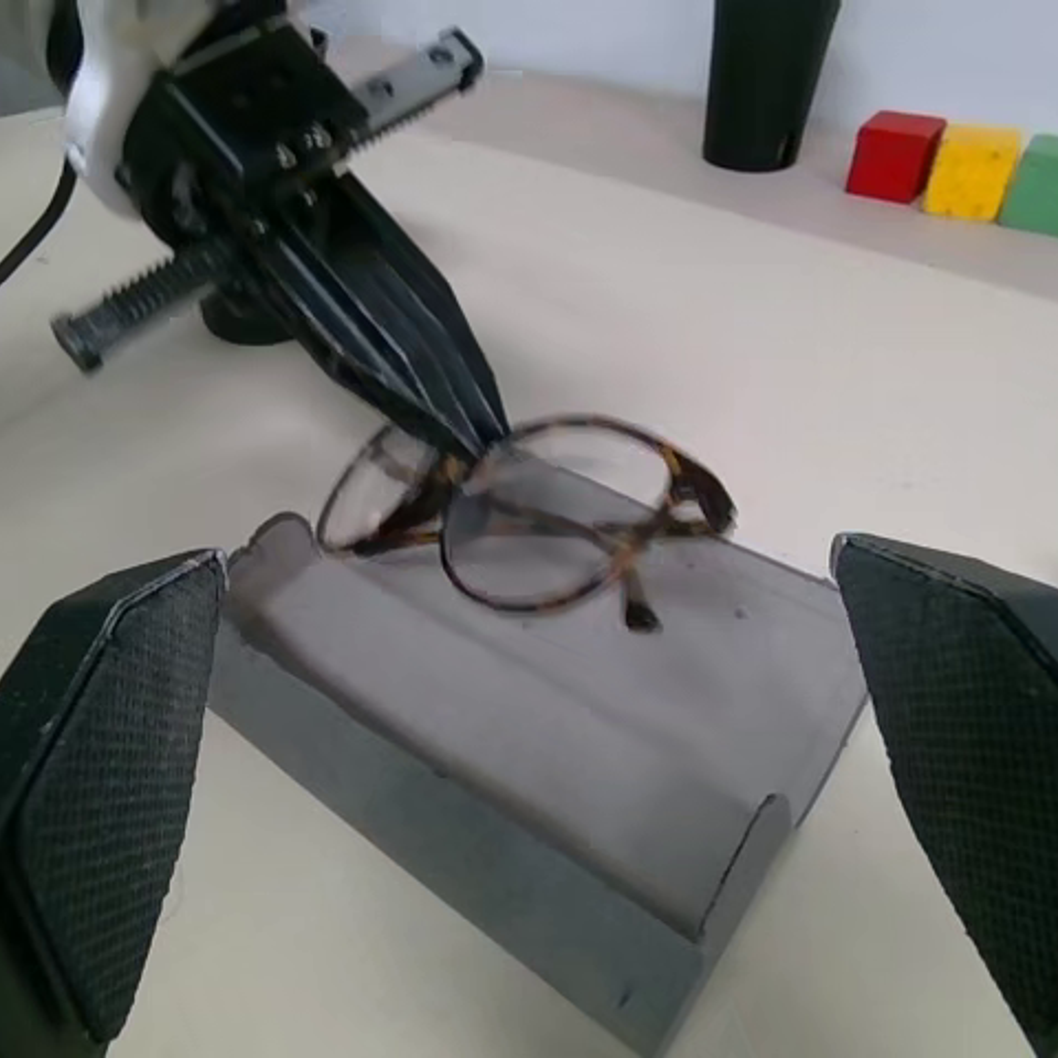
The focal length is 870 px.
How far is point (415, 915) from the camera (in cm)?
18.5
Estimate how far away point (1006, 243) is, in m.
0.454
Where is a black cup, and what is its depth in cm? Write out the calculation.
Position in the image: (757, 133)
Opposite edges: (709, 79), (815, 88)
Size in the image = sqrt((815 - 709)^2 + (88 - 79)^2) = 106 px
Physical size: about 6.6 cm
Depth = focal length * physical size / size in the image = 870 * 6.6 / 106 = 54.2 cm
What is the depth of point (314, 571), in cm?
26.4
